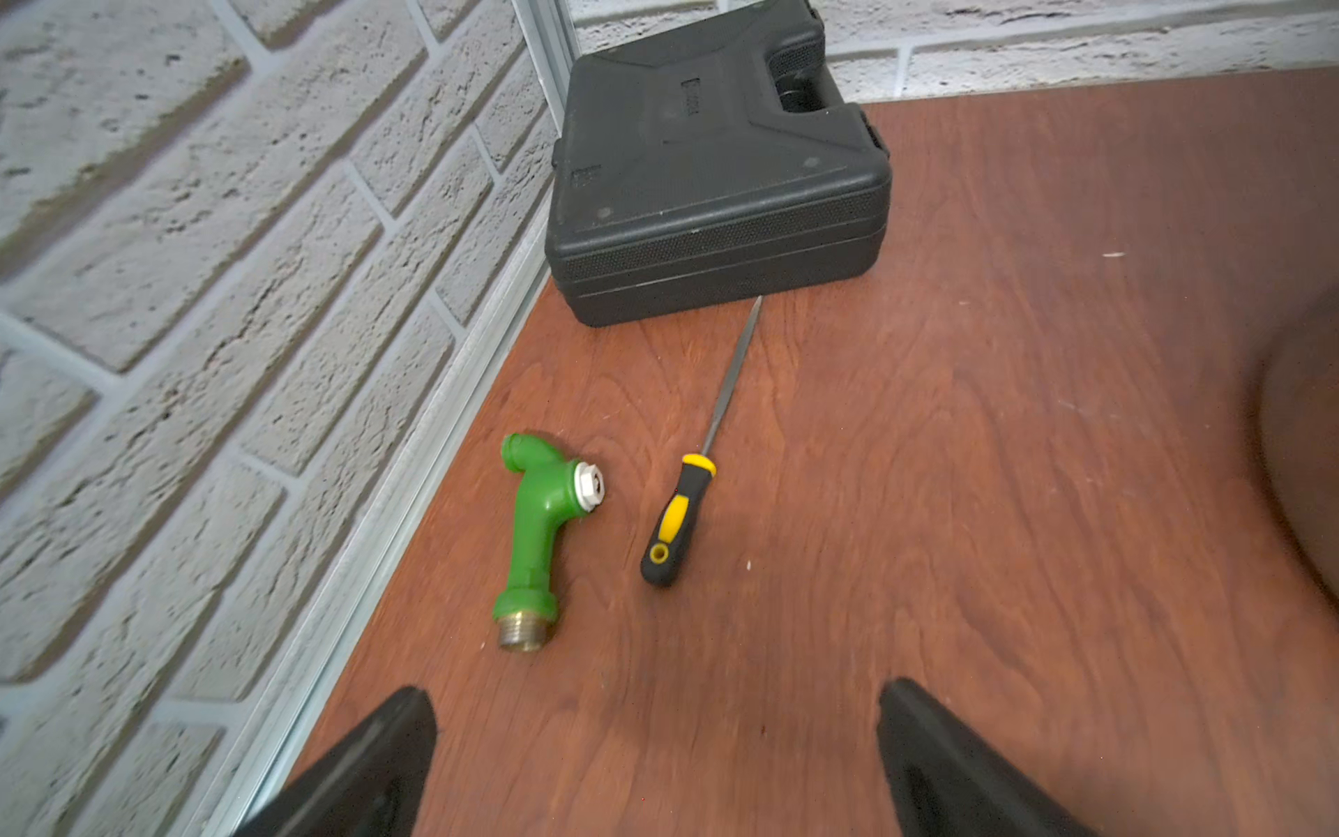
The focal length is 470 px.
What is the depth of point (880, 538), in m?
0.207
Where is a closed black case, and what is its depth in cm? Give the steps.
Position in the image: (716, 165)
Endpoints: (553, 189), (872, 126)
Apparent span = sqrt((872 - 553)**2 + (189 - 126)**2) = 325 px
Physical span ~ 18.2 cm
Distance from the camera = focal length * physical span / apparent span = 470 * 18.2 / 325 = 26.3 cm
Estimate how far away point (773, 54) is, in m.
0.319
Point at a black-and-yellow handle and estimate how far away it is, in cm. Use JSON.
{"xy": [680, 519], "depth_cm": 21.8}
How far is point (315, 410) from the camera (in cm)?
28.5
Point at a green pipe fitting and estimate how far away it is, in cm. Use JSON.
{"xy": [540, 522], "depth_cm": 22.7}
